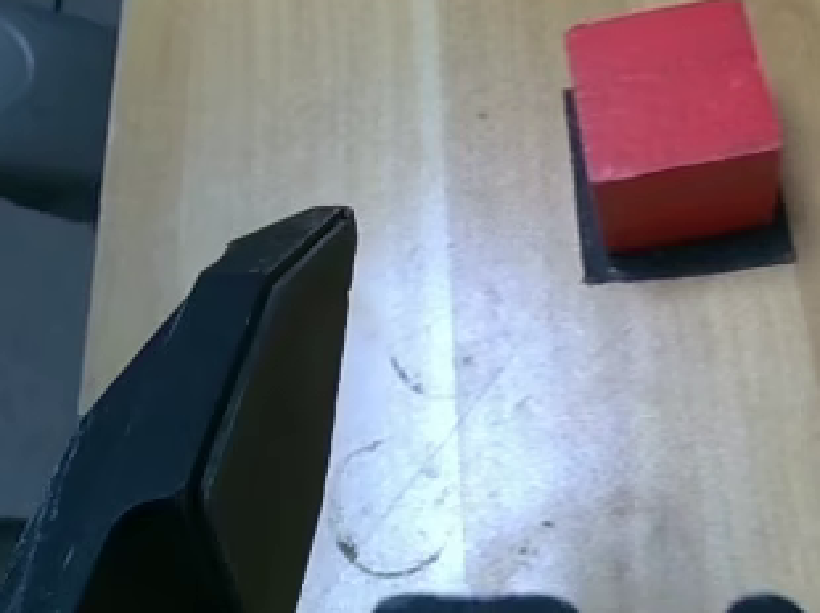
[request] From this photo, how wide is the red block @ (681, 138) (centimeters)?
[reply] 3.9 cm or so.
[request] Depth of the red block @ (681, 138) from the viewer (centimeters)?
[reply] Its depth is about 21.2 cm.
